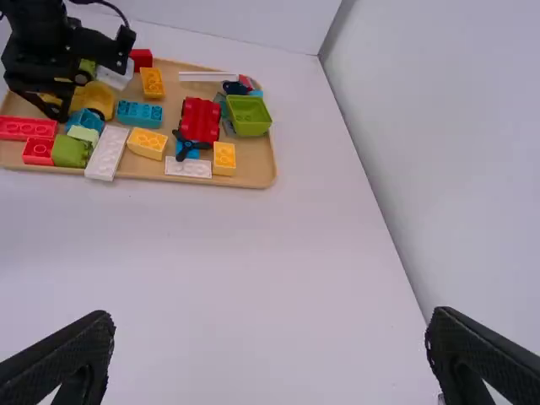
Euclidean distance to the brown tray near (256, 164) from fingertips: 44.7 centimeters
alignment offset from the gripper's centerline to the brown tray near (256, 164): left by 2.7 centimeters, down by 9.8 centimeters
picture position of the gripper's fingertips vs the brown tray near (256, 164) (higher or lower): lower
